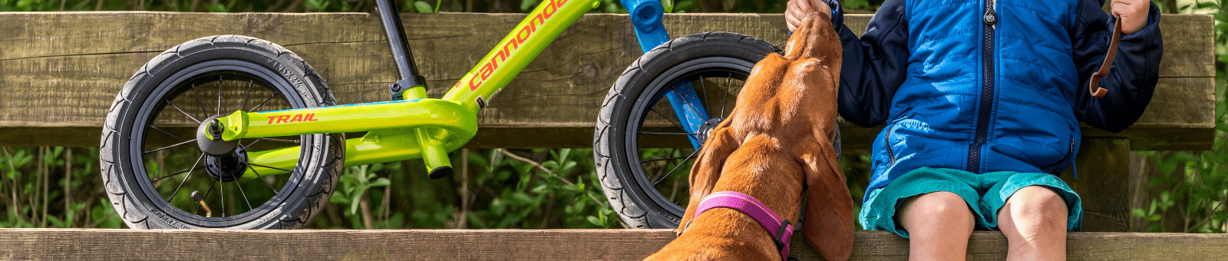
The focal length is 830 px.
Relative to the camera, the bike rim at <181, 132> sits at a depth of one thousand one hundred eighty millimetres.
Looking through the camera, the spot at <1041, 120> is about eight hundred ninety-seven millimetres away.
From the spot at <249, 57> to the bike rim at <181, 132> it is two hundred twenty-nine millimetres.
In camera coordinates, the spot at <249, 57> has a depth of one thousand forty-two millimetres.
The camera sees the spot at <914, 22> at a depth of nine hundred eighty-four millimetres.
